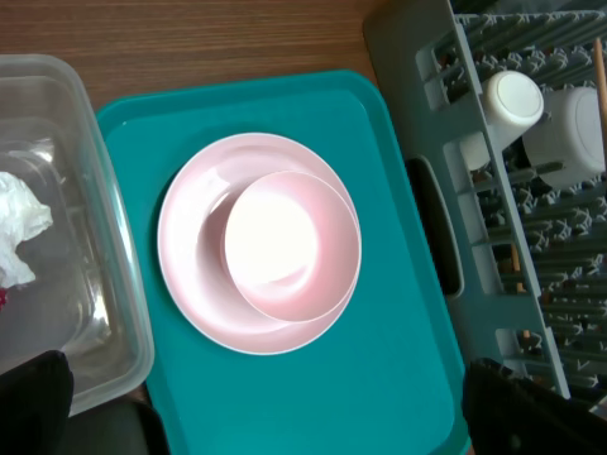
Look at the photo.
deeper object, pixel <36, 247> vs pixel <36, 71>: pixel <36, 247>
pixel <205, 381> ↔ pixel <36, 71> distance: 24.7 cm
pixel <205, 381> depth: 32.4 cm
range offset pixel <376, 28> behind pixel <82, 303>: 16.0 cm
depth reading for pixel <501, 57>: 48.9 cm
